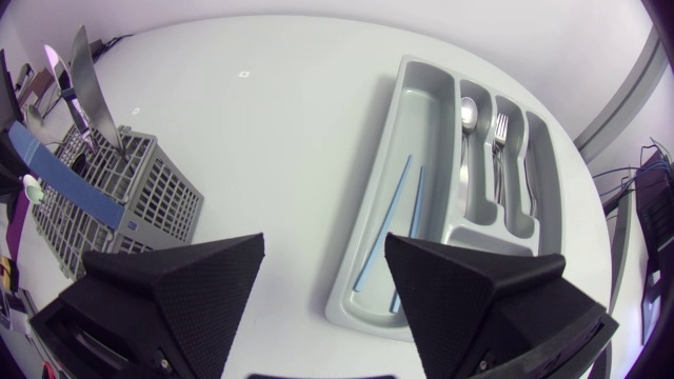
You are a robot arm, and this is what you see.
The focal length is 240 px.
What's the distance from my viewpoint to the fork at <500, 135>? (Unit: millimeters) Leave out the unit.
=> 307
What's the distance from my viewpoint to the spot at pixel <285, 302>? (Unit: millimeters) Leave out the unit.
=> 212
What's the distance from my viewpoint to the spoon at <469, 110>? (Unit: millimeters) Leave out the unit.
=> 313
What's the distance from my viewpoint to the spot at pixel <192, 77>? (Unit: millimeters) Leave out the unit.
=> 380
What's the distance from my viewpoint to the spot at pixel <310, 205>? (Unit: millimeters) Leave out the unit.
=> 263
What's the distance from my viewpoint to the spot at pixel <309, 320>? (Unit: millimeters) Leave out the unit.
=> 204
